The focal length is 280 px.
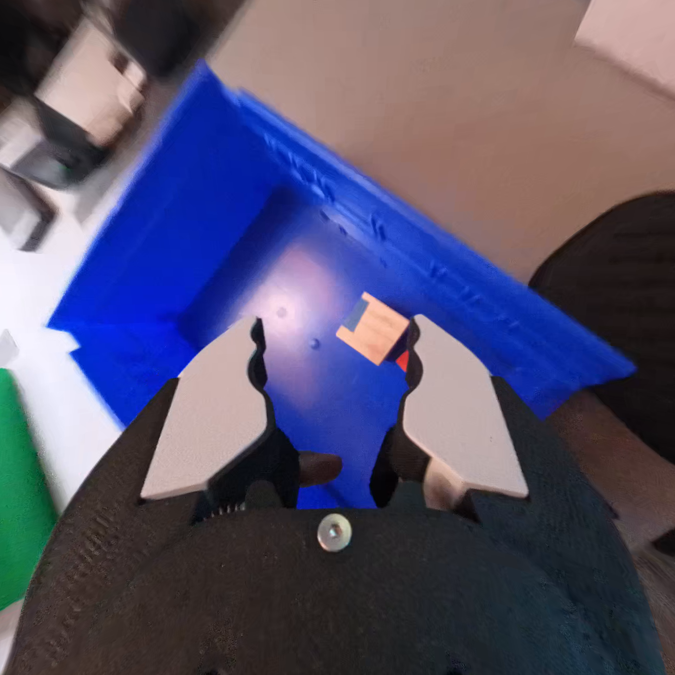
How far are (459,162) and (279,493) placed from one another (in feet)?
0.905

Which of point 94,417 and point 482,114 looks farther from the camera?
point 94,417

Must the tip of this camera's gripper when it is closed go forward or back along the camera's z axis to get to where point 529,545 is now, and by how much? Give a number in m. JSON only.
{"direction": "back", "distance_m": 0.093}

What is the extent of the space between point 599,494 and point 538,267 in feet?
0.539

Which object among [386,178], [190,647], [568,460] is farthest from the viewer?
[386,178]

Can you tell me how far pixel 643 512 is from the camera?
0.626 feet

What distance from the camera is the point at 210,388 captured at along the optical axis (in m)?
0.085

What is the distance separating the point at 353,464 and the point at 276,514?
0.209m

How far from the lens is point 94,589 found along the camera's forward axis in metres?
0.046

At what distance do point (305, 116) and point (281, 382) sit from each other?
9.88 inches

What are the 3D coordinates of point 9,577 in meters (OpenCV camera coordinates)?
(-0.354, 0.259, 0.305)

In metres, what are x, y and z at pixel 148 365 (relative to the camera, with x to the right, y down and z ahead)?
(-0.157, 0.024, 0.235)

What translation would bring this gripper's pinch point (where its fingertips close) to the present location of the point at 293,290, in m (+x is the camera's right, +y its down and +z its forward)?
(-0.041, -0.034, 0.119)

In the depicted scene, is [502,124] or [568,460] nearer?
[568,460]

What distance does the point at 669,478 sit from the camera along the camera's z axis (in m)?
0.187

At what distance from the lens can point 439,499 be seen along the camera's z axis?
67mm

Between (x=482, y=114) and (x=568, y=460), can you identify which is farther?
(x=482, y=114)

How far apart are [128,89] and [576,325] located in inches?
18.51

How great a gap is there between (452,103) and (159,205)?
9.63 inches

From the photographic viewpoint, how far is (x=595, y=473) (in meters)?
0.198

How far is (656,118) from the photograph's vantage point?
19.4 cm

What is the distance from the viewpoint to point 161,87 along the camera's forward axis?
31.6 cm

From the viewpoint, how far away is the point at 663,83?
0.617 feet

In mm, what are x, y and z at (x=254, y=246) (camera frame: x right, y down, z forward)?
(-80, -88, 275)

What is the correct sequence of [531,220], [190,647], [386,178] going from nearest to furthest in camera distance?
[190,647], [531,220], [386,178]

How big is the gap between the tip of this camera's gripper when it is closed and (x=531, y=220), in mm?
180

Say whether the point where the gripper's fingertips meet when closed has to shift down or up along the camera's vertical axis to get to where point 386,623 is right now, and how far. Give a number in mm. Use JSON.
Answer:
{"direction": "down", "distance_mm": 50}
